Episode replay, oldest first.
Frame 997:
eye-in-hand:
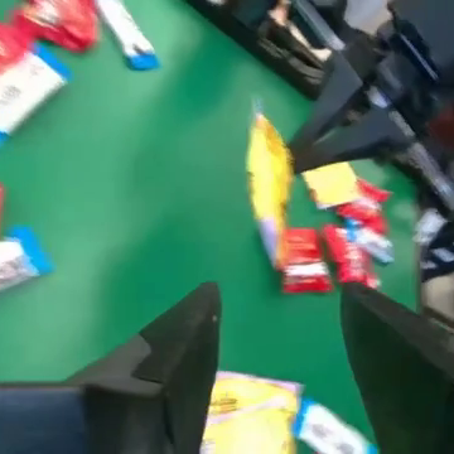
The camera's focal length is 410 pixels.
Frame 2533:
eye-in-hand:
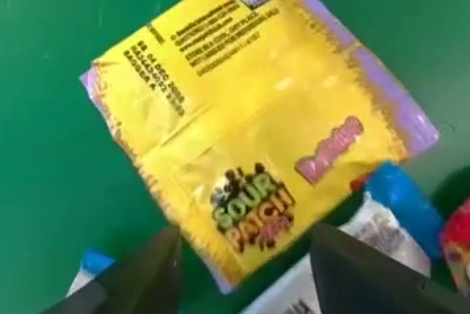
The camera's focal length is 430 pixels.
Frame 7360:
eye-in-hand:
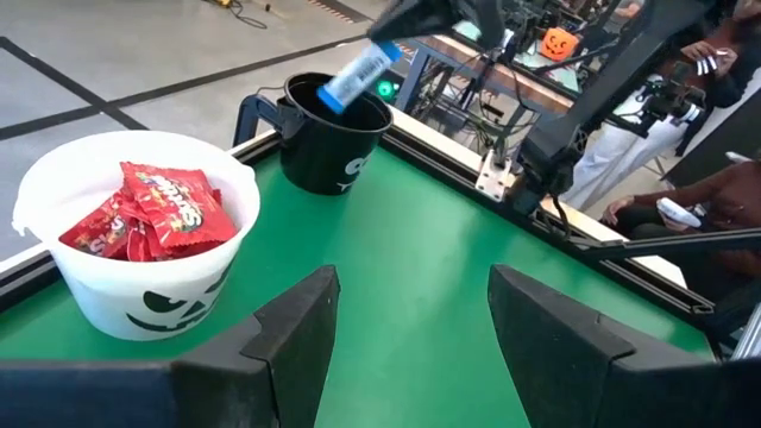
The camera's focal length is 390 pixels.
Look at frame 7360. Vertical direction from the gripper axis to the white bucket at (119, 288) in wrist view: Down
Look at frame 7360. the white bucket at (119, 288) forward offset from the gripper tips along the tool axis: 118 millimetres
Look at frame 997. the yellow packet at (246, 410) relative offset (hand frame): 12 millimetres left / 189 millimetres down / 159 millimetres forward
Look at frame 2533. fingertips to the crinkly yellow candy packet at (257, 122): 35 millimetres
